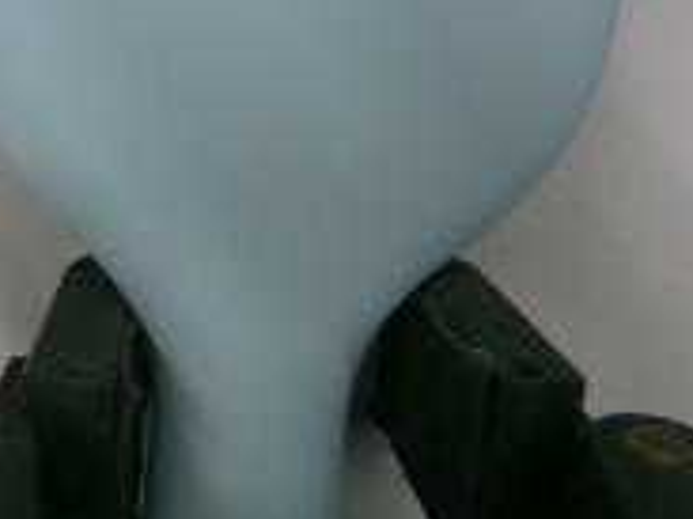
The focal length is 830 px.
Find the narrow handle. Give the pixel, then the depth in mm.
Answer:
[255,433], 75 mm

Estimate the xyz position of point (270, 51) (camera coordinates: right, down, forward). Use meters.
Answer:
(-0.007, -0.018, 0.071)

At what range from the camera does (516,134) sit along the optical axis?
0.077 m

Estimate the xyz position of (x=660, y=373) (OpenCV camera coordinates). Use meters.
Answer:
(0.042, 0.015, 0.121)

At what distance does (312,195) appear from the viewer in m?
0.074

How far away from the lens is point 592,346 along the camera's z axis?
0.120 m

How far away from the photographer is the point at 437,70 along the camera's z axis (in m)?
0.075

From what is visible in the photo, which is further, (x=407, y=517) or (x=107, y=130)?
(x=407, y=517)

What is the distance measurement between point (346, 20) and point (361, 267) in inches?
0.85

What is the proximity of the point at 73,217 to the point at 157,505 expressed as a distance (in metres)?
0.028

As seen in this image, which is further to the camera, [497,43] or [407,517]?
[407,517]

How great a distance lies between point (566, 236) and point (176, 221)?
0.066m

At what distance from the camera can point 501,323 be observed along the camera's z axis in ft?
0.263

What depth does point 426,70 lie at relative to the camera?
0.074 meters

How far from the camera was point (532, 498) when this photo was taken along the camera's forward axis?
0.243ft

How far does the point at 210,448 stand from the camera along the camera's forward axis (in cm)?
7.5

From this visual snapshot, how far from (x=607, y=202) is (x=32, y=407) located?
0.284ft
